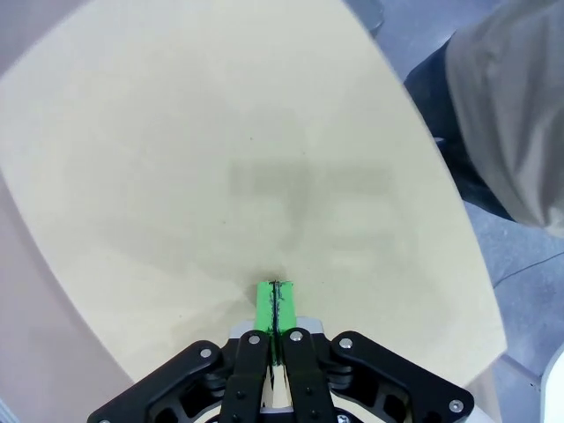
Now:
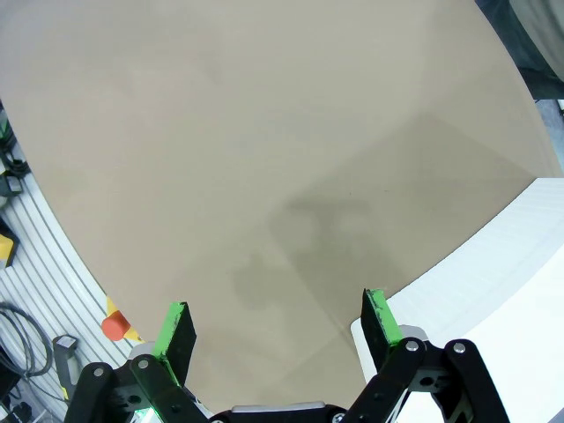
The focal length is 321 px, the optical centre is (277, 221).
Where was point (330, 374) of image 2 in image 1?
out of view
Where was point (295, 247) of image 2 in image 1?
out of view
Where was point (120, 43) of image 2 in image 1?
[8, 241]
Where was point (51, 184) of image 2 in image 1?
out of view
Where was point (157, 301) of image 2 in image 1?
out of view
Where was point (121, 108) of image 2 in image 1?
[21, 311]
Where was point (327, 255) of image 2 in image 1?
out of view
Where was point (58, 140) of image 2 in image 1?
out of view
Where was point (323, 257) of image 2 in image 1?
out of view
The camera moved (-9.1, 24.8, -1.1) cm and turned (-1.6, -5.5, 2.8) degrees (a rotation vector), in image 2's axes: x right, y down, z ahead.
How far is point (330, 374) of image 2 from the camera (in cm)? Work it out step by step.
In image 1: out of view, so can't triangulate
Estimated depth ≈ 33.3 cm
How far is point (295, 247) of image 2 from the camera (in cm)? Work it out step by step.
In image 1: out of view, so can't triangulate
Estimated depth ≈ 32.5 cm
